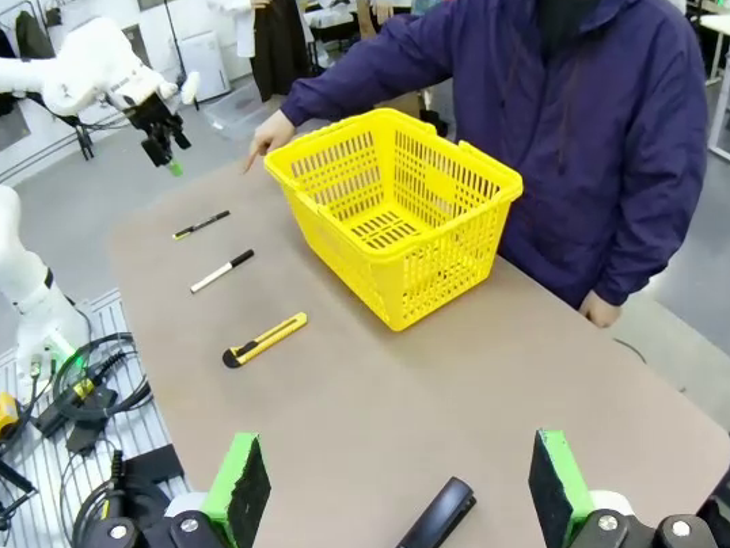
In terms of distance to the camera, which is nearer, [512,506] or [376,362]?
[512,506]

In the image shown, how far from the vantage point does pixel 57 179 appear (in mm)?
3508

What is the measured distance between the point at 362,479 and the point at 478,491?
13.9 cm

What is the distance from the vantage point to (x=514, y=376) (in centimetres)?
63.6

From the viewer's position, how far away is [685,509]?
0.45 metres

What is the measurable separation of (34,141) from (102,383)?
390.8 centimetres

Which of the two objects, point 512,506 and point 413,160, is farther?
point 413,160

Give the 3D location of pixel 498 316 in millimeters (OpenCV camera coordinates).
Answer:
(199, 63, 715)

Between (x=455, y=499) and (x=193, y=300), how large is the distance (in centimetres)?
57.0

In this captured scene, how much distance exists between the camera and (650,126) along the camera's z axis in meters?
0.55

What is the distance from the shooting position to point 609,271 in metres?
0.71

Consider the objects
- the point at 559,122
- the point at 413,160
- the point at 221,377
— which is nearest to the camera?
the point at 559,122

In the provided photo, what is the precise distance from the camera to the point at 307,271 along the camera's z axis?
848 mm

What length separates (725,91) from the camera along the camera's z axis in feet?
7.69

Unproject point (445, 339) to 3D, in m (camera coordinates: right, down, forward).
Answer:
(0.116, 0.095, 0.698)

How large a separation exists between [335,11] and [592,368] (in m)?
2.97

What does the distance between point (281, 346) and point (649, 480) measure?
1.793 feet

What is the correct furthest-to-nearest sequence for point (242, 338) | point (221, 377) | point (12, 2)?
point (12, 2) → point (242, 338) → point (221, 377)

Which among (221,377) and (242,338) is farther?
(242,338)

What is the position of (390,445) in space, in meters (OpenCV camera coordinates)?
(0.030, 0.214, 0.589)

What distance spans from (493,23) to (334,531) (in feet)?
2.37

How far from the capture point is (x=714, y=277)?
74.24 inches

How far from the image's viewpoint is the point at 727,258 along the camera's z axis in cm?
195.6
